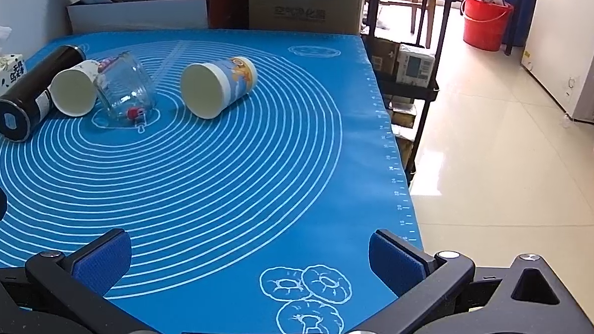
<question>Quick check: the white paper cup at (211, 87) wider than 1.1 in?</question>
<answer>Yes.</answer>
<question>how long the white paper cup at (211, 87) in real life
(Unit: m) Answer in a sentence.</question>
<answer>Measured along its longest side, the white paper cup at (211, 87) is about 0.099 m.</answer>
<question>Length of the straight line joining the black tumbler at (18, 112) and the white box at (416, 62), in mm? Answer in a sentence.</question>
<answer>Taking depth into account, the black tumbler at (18, 112) and the white box at (416, 62) are 790 mm apart.</answer>
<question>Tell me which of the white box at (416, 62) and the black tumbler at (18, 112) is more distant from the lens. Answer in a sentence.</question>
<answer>Of the white box at (416, 62) and the black tumbler at (18, 112), the more distant from the viewpoint is the white box.</answer>
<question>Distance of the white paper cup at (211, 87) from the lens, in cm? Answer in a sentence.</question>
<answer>Looking through the camera, the white paper cup at (211, 87) is about 43.5 cm away.</answer>
